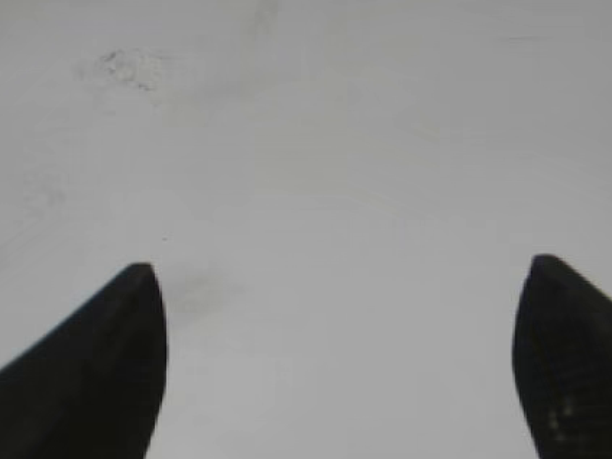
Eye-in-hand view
does the spot at x=362, y=278 sit further than 50 centimeters away from the lens

Nope.

How far do you reckon the bare table at x=434, y=83 is from the spot at x=317, y=442? In cm, please. Tell me briefly.

Roughly 22.9 centimeters.

how far away is the spot at x=122, y=113 from the camera in this shot
In cm, please. Tell me briefly.

Maybe 44.4 centimeters.

Could you estimate how far the bare table at x=434, y=83 is from the camera? In cm, please. Tell me briefly.

Depth: 43.7 centimeters.

which one is more distant the spot at x=317, y=442 or the spot at x=6, y=394
Tell me briefly.

My answer is the spot at x=317, y=442.

How far does the spot at x=362, y=278 sit from the spot at x=557, y=168? In cm, please. Tell me briefly.

It comes to 13.1 centimeters.

